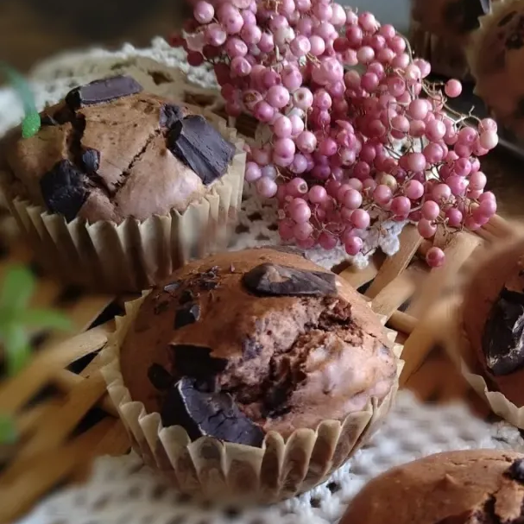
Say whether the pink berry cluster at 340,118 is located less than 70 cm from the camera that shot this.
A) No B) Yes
B)
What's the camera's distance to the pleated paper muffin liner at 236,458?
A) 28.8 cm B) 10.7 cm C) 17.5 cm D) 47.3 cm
A)
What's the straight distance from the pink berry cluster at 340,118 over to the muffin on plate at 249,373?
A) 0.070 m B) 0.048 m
A)
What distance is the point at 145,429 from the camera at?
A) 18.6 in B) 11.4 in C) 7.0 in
B)
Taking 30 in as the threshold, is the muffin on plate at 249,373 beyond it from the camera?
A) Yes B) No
B)
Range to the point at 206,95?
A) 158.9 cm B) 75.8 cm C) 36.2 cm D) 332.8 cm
C)
